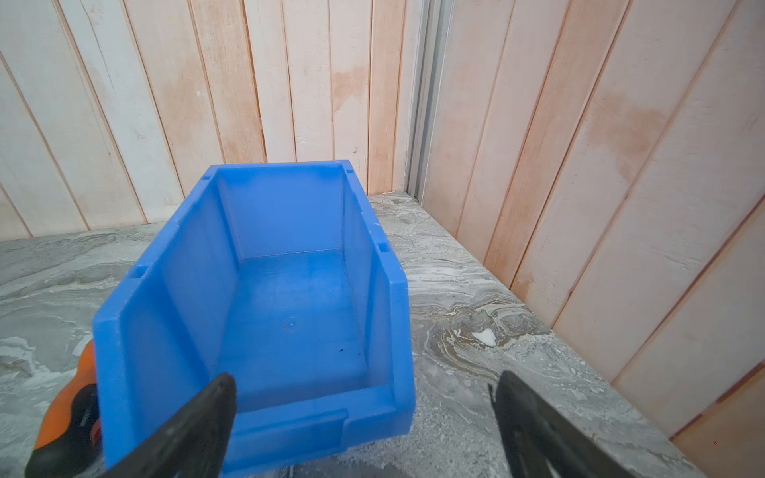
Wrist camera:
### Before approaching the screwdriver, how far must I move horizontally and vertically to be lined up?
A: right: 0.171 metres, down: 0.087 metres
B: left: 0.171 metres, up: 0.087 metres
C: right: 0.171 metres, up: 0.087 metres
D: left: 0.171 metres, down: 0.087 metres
D

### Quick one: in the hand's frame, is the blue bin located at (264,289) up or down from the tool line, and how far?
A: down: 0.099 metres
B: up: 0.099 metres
A

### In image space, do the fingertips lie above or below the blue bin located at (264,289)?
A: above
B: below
B

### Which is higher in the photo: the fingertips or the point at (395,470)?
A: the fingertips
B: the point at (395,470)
A

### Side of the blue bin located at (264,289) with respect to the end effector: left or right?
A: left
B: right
A

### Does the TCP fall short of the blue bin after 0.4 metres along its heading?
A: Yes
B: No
B

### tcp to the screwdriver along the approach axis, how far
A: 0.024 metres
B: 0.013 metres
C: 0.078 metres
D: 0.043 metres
A

